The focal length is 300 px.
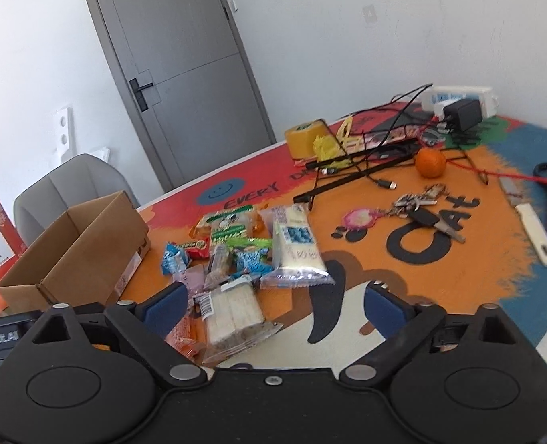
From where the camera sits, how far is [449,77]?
1.809ft

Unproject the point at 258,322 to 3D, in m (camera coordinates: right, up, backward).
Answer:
(-0.012, -0.080, -0.227)

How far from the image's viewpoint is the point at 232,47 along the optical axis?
1749 mm

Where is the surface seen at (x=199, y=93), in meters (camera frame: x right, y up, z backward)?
(-0.490, 0.845, -1.805)

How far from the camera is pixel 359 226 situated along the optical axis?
0.318 metres

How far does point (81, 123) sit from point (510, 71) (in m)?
2.115

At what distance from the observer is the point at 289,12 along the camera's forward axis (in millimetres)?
1034

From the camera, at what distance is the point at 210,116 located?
1.895 m

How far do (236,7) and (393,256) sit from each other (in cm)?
186.7

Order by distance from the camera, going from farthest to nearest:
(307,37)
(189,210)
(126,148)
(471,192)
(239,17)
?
1. (126,148)
2. (239,17)
3. (307,37)
4. (189,210)
5. (471,192)

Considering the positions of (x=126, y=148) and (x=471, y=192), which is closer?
(x=471, y=192)

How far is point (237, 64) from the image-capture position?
1808 mm

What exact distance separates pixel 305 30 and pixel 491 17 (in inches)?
32.08

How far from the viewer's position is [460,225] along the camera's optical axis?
0.264 meters

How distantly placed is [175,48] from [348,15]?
1324 millimetres

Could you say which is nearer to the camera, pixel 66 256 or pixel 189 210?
pixel 66 256

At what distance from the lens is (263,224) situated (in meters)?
0.372

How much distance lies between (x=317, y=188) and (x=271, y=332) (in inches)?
8.46

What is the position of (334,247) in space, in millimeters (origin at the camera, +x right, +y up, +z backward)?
(63, -26, -307)

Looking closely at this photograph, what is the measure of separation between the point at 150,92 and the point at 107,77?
322 millimetres

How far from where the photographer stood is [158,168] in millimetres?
1899

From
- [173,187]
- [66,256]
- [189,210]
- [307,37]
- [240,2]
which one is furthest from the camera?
[173,187]

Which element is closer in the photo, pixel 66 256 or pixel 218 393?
pixel 218 393
